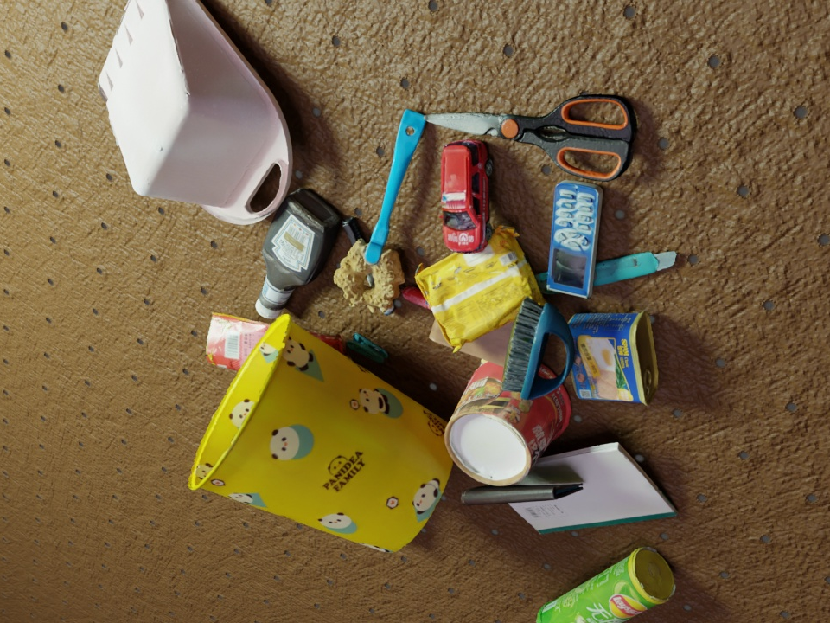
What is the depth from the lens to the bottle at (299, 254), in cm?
100.3
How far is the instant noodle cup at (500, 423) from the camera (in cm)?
95.1
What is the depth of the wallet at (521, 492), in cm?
95.2
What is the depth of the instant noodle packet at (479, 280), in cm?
88.4
